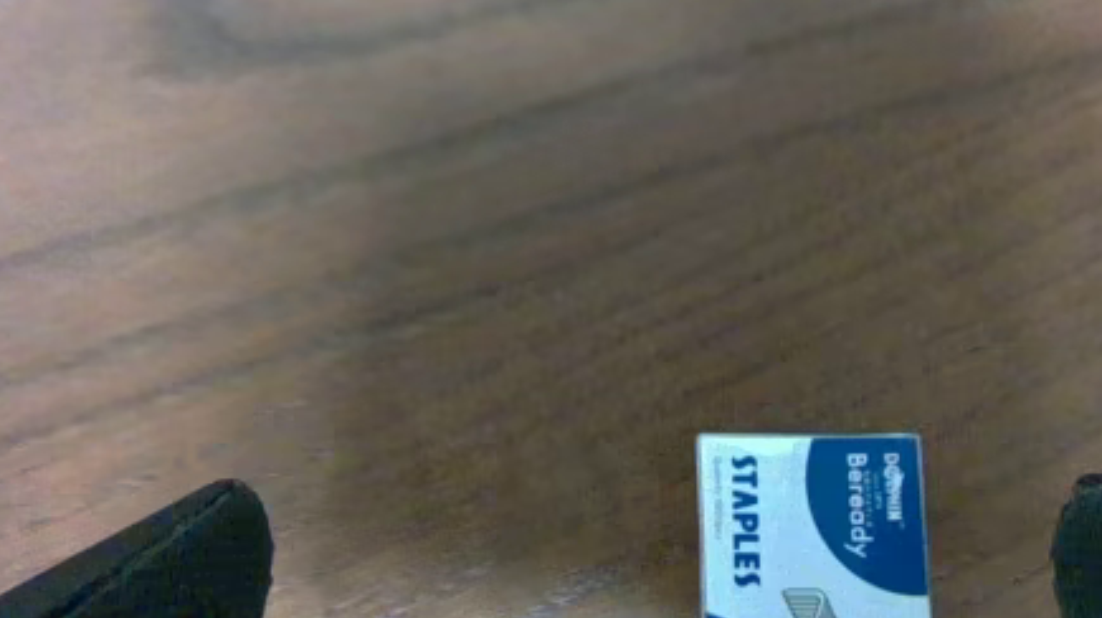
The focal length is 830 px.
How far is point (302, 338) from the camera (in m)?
0.135
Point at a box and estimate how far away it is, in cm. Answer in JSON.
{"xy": [814, 538], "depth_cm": 11.0}
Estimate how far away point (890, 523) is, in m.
0.109
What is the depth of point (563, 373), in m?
0.131
